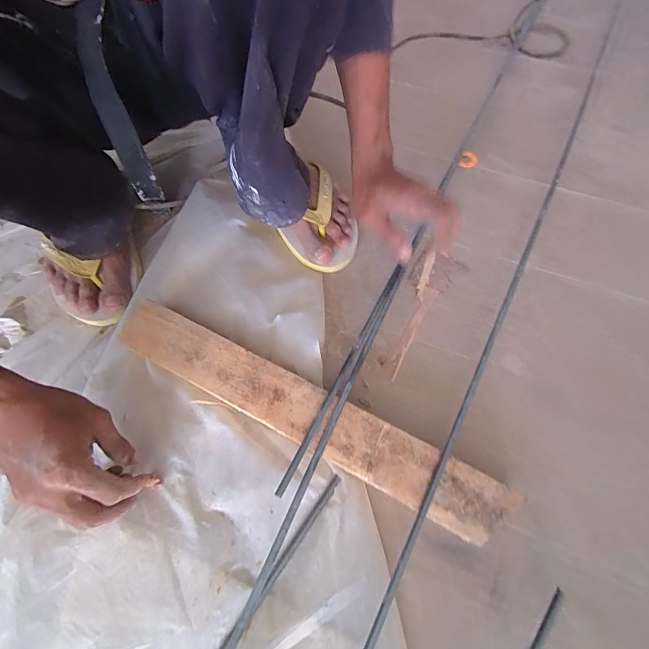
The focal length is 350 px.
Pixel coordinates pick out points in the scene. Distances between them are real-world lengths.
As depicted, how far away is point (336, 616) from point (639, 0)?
4.504 feet

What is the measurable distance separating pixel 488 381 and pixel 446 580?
0.193m

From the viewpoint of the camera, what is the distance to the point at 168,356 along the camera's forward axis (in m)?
0.357

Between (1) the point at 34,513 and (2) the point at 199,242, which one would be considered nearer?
(1) the point at 34,513

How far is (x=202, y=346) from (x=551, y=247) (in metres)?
0.453

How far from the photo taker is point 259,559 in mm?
314

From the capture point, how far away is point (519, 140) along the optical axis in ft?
1.748

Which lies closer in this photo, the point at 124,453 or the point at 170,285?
the point at 124,453

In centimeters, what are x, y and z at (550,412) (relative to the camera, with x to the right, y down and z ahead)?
(23.8, 9.3, 36.9)

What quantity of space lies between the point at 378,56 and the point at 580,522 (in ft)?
1.542

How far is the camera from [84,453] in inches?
10.62

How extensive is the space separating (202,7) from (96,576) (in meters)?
0.404

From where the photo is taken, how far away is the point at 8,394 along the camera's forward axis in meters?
0.264

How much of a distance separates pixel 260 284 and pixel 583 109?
0.556m

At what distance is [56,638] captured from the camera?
0.906ft

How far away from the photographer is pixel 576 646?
290 millimetres

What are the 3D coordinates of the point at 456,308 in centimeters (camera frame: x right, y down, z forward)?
(15.7, -1.9, 41.7)

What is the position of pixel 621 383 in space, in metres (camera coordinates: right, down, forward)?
(0.330, 0.065, 0.387)

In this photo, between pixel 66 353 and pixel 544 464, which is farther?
pixel 66 353

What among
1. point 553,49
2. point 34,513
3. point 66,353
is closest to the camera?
point 34,513

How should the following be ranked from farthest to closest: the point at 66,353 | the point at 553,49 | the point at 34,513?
1. the point at 553,49
2. the point at 66,353
3. the point at 34,513

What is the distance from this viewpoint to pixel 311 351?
0.373 meters

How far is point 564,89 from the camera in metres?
0.560
